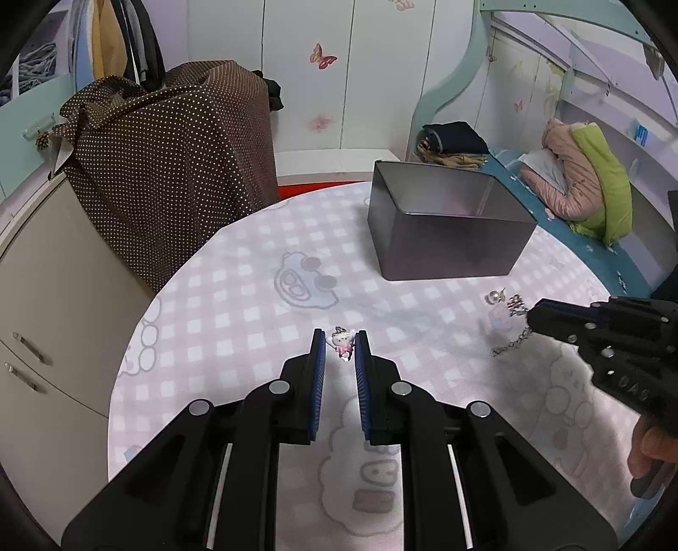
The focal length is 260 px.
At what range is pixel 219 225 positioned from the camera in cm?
55.5

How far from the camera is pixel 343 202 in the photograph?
29.8cm

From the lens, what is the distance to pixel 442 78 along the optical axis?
0.997 metres

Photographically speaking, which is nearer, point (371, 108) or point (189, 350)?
point (189, 350)

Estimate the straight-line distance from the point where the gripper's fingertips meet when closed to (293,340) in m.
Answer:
0.057

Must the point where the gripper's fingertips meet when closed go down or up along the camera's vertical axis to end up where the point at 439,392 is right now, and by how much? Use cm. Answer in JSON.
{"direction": "down", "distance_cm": 4.5}

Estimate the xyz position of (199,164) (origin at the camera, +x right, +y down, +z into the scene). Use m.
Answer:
(-0.291, -0.225, 0.449)

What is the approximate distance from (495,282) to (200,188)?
0.555 meters

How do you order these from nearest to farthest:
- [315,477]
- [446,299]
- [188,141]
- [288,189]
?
[315,477], [446,299], [188,141], [288,189]

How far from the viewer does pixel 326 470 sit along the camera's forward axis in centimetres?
11.7

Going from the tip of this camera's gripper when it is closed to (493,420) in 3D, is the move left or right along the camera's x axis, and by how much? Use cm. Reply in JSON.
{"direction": "right", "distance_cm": 4.7}

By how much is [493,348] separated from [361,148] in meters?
1.313

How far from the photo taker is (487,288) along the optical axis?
21.8cm

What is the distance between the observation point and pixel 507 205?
22.4 cm

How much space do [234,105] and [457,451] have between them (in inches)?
27.55

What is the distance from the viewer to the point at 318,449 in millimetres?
125

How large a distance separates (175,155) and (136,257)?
38.8cm

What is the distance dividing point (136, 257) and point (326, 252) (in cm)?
73.0

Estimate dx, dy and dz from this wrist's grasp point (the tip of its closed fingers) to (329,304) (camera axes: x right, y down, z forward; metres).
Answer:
(-0.007, -0.011, 0.069)

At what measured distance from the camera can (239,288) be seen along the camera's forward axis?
20.4 centimetres

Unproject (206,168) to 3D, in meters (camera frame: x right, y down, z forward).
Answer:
(-0.281, -0.219, 0.465)

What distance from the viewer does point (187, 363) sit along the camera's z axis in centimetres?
15.5

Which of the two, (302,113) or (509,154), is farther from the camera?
(509,154)

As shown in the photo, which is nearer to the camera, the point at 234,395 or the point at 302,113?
the point at 234,395

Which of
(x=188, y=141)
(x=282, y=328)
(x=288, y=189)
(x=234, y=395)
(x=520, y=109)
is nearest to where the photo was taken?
(x=234, y=395)

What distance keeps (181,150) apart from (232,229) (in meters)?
0.360

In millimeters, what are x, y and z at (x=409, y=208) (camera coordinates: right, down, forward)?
(77, -71, 273)
